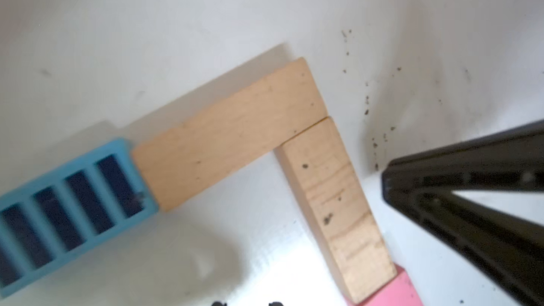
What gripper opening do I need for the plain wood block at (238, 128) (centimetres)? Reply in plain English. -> Around 2.4 cm across.
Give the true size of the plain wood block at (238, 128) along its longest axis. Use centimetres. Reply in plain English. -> It's about 7.2 cm long.
